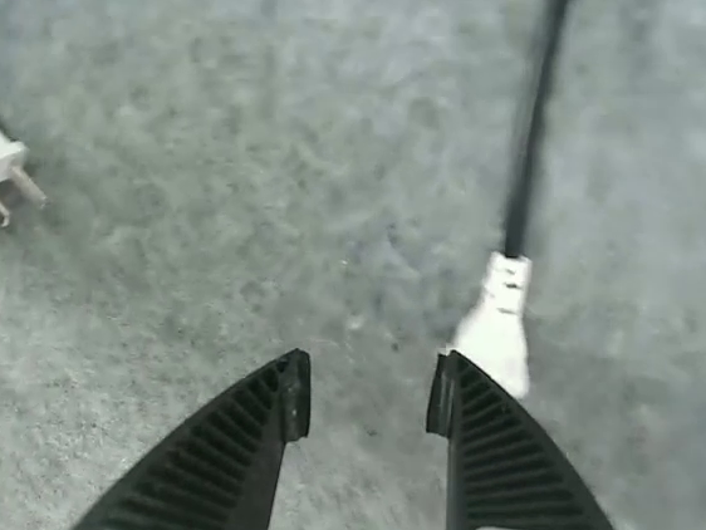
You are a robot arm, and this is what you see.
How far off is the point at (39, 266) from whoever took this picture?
Maybe 197 millimeters.
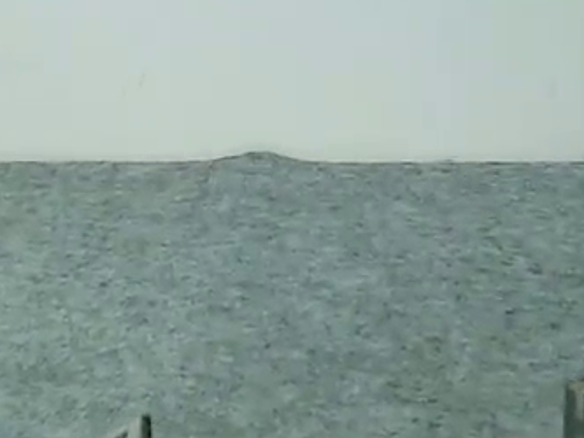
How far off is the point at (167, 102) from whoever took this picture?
Maybe 482 millimeters.
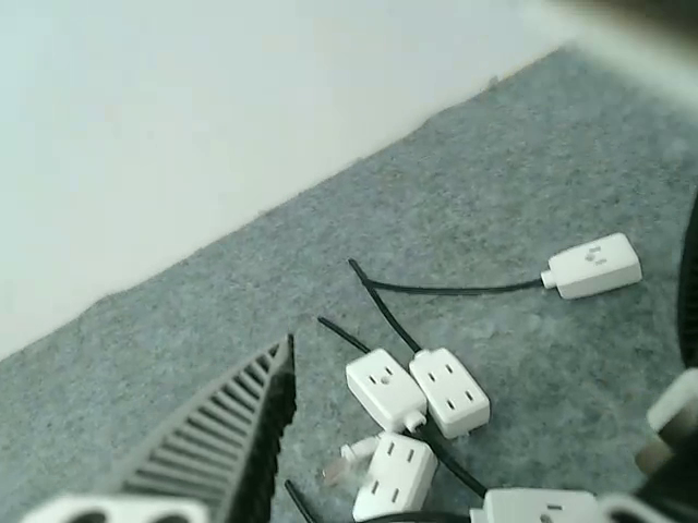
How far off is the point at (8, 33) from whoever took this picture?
Maybe 364 millimeters.
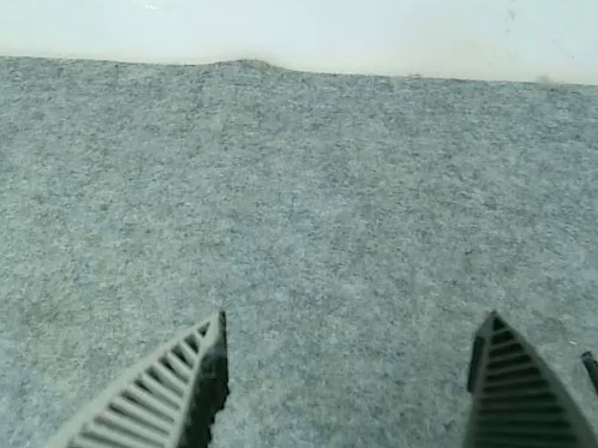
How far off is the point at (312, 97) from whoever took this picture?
Maybe 325 millimeters.
